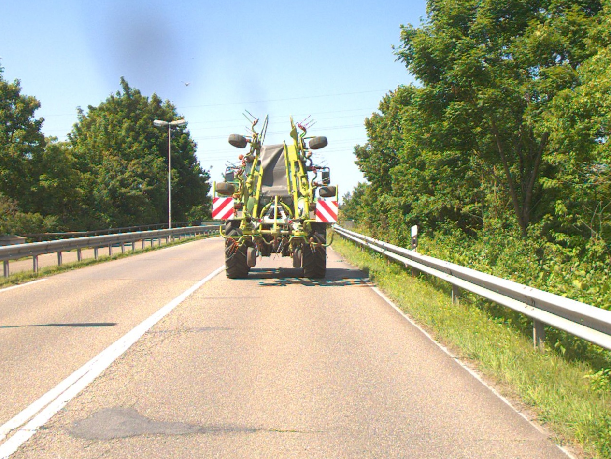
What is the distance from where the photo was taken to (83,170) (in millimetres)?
50190

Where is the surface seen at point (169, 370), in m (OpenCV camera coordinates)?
(-1.32, 1.29, 7.53)

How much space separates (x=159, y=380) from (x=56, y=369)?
1130 millimetres

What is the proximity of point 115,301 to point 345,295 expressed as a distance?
409 centimetres

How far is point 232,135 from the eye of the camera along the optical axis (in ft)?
52.4

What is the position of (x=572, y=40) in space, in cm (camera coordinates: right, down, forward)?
(622, -418, 1821)

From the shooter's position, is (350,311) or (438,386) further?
(350,311)

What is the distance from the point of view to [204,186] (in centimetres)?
7093

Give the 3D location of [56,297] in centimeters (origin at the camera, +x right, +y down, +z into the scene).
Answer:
(-444, 115, 1385)

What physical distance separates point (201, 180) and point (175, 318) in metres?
59.4

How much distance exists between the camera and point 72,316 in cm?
1128

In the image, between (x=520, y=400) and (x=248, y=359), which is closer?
(x=520, y=400)

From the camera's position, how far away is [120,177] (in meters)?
53.6

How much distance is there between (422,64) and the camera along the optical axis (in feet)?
72.0

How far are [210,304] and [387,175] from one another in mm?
33664

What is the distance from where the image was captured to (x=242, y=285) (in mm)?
16200

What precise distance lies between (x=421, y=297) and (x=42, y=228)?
1279 inches

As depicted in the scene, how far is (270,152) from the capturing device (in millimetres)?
15178

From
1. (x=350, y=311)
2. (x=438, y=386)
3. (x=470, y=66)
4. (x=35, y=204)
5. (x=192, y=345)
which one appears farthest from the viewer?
(x=35, y=204)

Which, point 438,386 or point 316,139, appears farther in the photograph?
point 316,139

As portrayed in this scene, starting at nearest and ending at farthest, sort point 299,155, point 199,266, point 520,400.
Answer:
point 520,400
point 299,155
point 199,266

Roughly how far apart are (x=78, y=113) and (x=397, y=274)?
51009mm

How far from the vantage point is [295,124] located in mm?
16058
